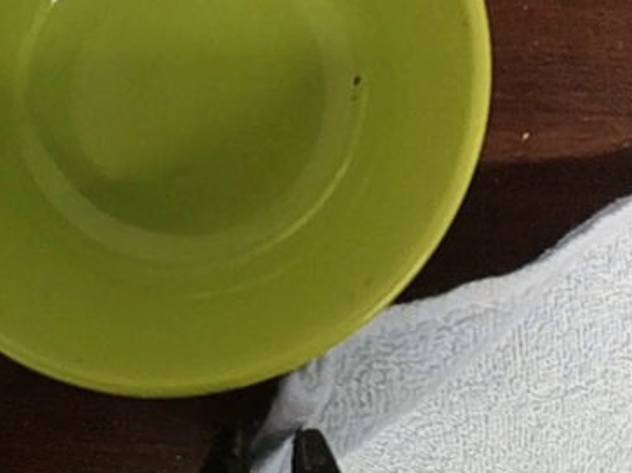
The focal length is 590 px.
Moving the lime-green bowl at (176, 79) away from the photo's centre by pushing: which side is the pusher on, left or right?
right

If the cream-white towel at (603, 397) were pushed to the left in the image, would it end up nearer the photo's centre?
yes

